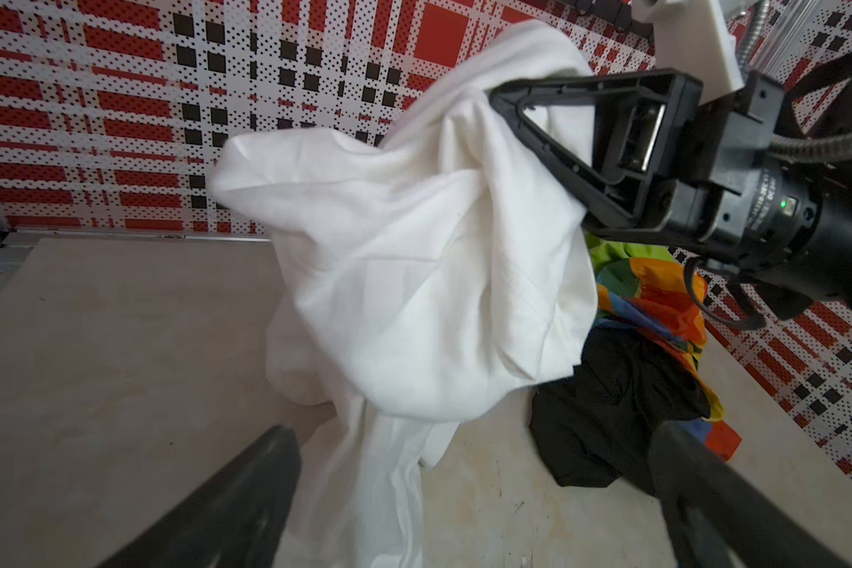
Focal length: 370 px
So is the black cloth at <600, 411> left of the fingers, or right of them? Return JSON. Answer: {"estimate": "right"}
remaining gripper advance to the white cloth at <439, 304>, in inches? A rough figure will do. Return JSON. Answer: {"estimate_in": 3}
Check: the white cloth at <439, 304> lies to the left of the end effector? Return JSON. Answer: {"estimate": true}
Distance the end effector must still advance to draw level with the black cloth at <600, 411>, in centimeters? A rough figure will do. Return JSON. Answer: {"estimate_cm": 27}
